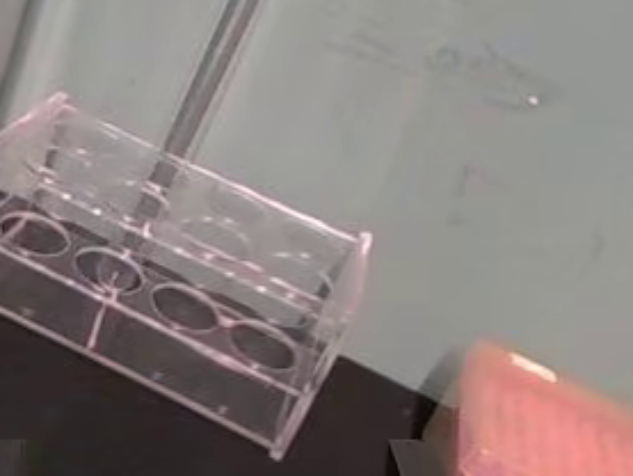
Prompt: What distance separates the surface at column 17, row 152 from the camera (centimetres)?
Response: Around 37.2 centimetres

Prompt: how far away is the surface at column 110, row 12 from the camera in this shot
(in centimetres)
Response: Around 40.1 centimetres

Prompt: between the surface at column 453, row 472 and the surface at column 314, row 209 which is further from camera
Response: The surface at column 314, row 209

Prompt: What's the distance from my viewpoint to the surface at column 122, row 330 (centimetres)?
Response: Around 38.0 centimetres

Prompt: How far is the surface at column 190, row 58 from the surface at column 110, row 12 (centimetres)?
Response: Around 4.3 centimetres

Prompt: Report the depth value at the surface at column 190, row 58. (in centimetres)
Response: Around 40.5 centimetres

